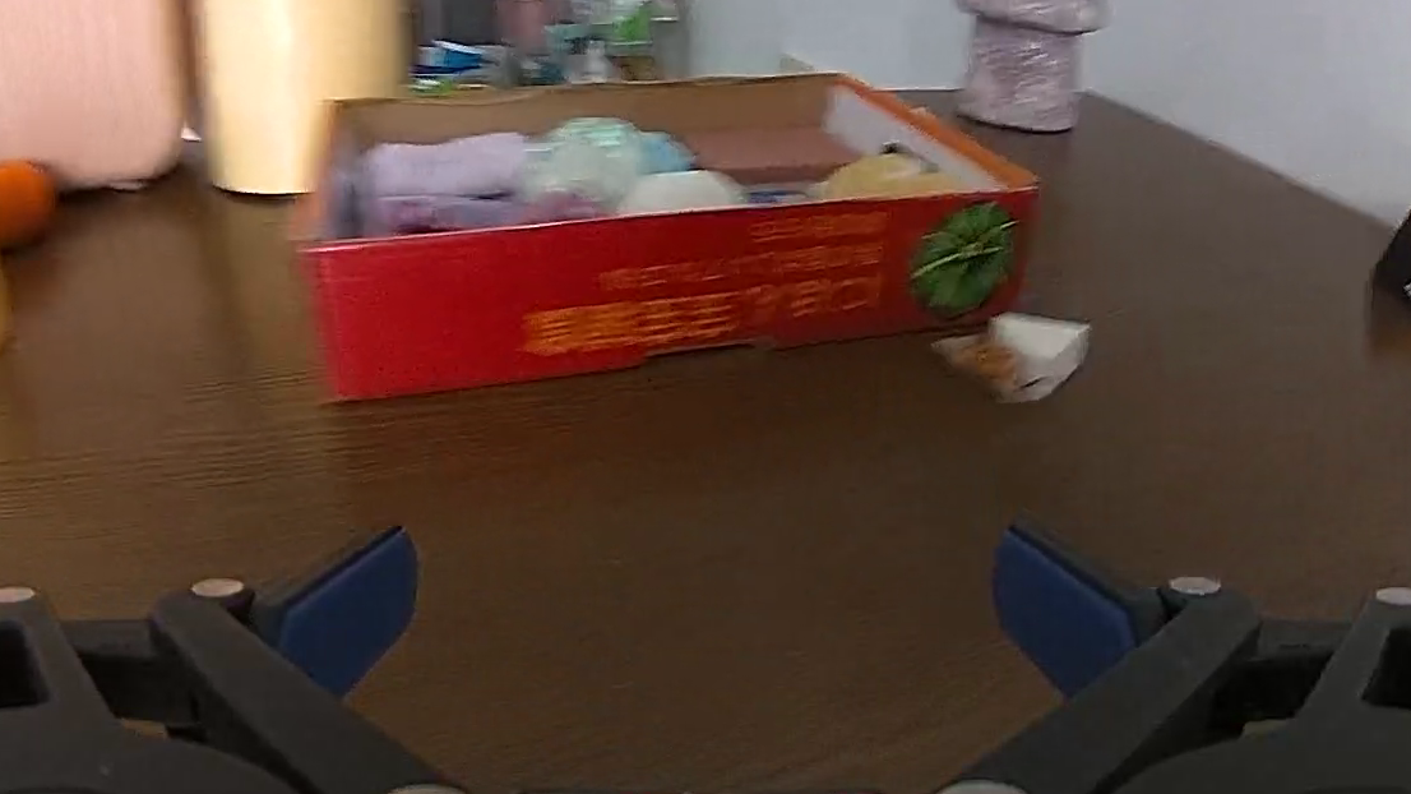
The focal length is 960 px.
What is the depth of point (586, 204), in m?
0.421
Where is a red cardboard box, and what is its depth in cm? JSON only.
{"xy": [665, 300], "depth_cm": 39.1}
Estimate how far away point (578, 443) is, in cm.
35.1
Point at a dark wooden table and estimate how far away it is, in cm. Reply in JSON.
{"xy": [716, 466], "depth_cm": 34.4}
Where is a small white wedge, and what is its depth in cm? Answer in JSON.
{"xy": [1022, 354], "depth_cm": 39.3}
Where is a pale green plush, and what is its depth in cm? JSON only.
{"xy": [595, 153], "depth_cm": 43.5}
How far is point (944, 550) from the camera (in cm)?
30.5
